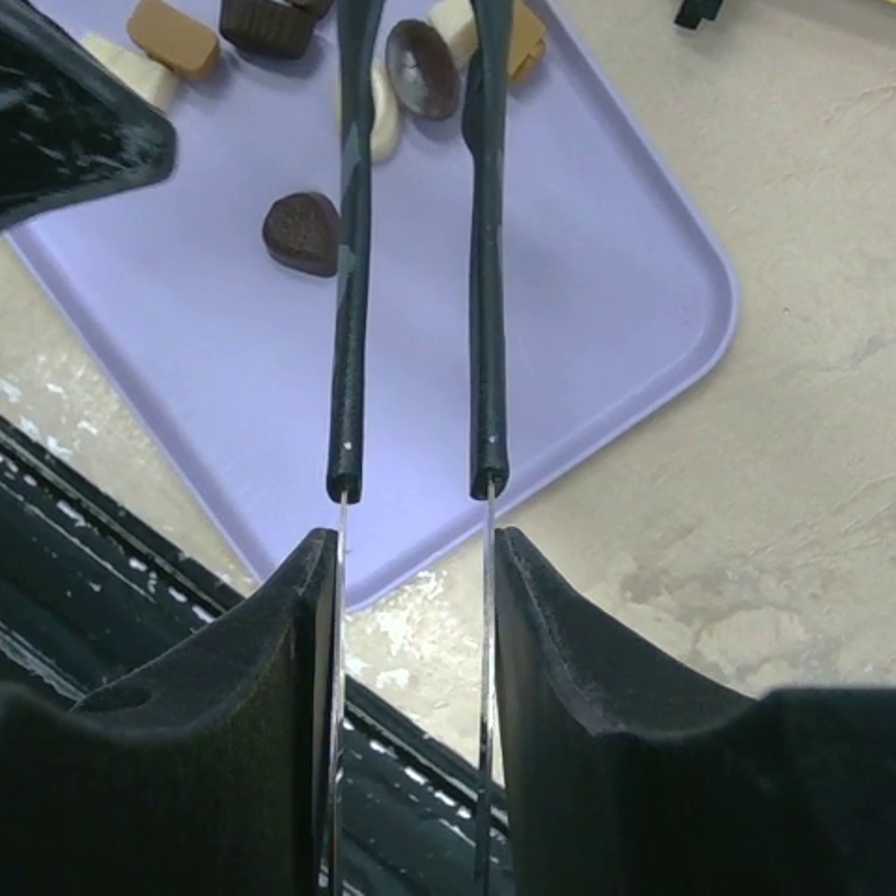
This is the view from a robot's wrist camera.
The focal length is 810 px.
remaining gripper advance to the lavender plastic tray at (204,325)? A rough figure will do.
approximately 6 inches

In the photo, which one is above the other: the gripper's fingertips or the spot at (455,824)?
the gripper's fingertips

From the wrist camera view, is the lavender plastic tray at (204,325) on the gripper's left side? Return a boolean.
true

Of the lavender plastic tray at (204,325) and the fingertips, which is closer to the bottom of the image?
the fingertips

